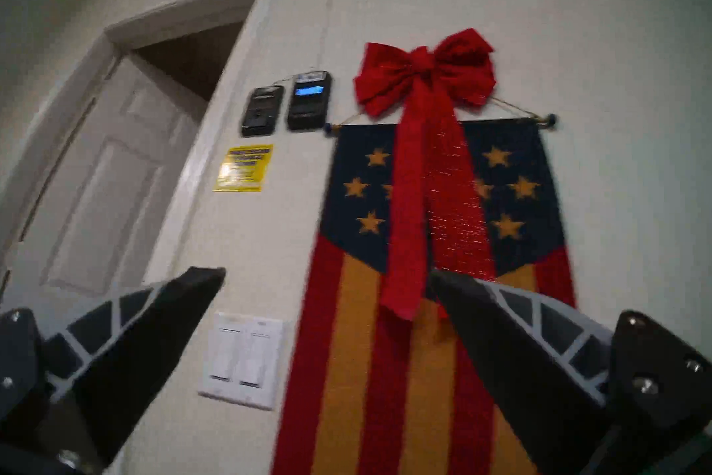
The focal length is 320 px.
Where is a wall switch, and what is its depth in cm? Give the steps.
Position in the image: (243, 350)
Edge pixels: (235, 402), (251, 317)
Size in the image = sqrt((251 - 235)^2 + (402 - 317)^2) = 86 px
Physical size: about 11.2 cm
Depth = focal length * physical size / size in the image = 320 * 11.2 / 86 = 41.7 cm
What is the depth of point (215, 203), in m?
0.570
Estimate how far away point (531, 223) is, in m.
0.403
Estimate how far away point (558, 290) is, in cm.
35.3
